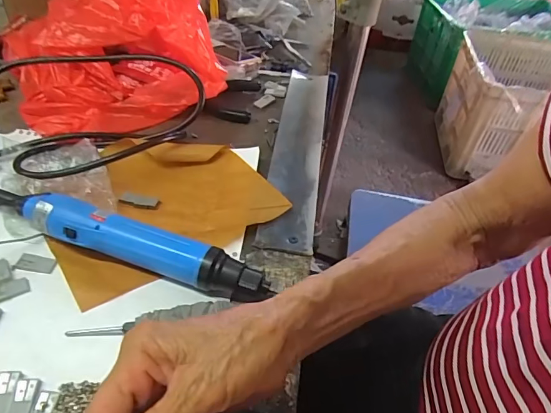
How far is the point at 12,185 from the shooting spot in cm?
38.1

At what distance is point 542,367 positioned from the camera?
21.9cm

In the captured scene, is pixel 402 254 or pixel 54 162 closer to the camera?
pixel 402 254

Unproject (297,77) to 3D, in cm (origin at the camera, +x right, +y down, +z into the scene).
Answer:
(3.0, -17.4, 58.2)

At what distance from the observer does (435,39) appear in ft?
6.229

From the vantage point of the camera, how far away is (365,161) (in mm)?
1620

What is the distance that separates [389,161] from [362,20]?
95.5 cm

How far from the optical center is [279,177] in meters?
0.440

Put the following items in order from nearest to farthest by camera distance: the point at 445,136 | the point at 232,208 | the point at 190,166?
the point at 232,208 → the point at 190,166 → the point at 445,136

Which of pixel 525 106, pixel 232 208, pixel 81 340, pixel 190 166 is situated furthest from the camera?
pixel 525 106

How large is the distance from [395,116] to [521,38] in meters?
0.543

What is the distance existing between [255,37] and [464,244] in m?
0.483

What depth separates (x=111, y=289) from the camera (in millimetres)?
328

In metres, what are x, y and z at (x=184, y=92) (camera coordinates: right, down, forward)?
(-0.111, -0.138, 0.519)

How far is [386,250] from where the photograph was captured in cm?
29.3

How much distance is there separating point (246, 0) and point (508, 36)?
130.5cm

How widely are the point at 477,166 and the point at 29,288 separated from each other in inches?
61.00

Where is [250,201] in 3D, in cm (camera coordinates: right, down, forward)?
(-2.3, -0.4, 39.9)

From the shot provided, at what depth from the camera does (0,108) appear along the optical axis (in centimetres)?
50.7

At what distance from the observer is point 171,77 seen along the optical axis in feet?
1.698

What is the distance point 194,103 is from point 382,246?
1.027ft

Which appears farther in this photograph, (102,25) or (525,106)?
(525,106)
